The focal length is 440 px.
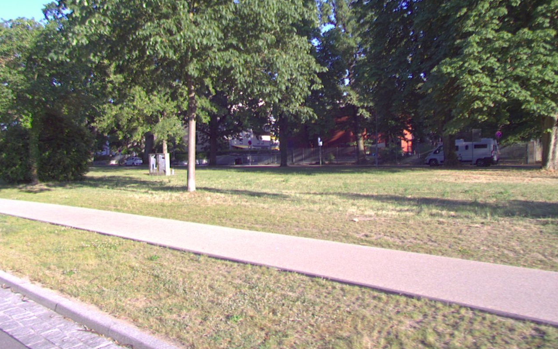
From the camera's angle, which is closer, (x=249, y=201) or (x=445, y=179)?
(x=249, y=201)

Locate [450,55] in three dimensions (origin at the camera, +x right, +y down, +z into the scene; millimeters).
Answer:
(8361, -5611, 21452)

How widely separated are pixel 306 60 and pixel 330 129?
80.7ft

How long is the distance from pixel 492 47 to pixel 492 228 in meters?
12.4

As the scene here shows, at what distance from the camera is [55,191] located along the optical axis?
16612mm

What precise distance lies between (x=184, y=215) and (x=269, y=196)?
382 cm

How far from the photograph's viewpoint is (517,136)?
39.6m

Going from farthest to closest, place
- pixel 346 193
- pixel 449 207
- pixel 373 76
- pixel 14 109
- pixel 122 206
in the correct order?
pixel 373 76
pixel 14 109
pixel 346 193
pixel 122 206
pixel 449 207

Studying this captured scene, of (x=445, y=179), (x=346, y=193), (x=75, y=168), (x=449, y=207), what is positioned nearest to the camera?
(x=449, y=207)

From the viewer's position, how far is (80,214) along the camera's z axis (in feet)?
33.6

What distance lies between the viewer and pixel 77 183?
20.4 metres

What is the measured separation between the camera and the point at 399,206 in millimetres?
10002

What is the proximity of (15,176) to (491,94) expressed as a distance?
65.6 feet

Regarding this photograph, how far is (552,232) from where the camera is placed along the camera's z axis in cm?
633

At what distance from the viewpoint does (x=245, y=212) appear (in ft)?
30.7

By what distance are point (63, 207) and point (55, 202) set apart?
5.76 feet

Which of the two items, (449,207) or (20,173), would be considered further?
(20,173)

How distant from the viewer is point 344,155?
6828 centimetres

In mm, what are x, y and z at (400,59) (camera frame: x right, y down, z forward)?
(7308, -6733, 26407)

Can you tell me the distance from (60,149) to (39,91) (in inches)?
225

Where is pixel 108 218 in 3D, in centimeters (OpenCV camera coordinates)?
(-375, 93, 963)

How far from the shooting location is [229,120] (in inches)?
1471

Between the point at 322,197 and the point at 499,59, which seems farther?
the point at 499,59
